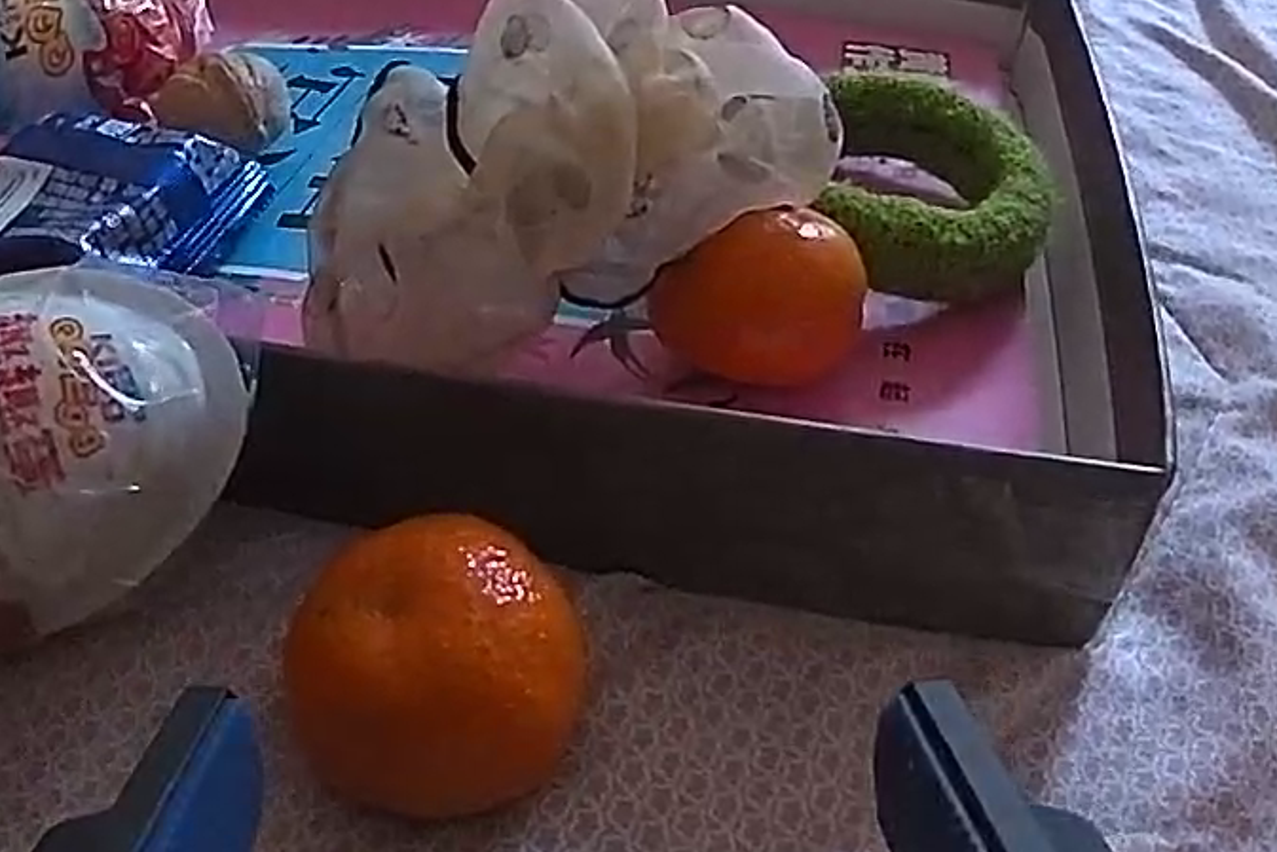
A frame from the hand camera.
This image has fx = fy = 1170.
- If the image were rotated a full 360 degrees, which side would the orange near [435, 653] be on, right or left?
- left
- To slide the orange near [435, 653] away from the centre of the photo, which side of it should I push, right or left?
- right
